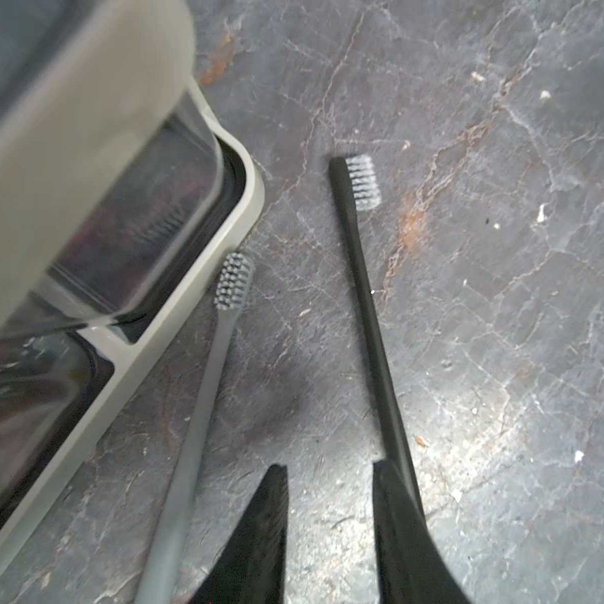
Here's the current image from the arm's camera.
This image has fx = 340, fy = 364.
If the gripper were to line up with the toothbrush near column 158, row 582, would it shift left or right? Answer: Left
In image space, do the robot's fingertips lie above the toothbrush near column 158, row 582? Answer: Yes
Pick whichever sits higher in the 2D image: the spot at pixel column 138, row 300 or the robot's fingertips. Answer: The spot at pixel column 138, row 300
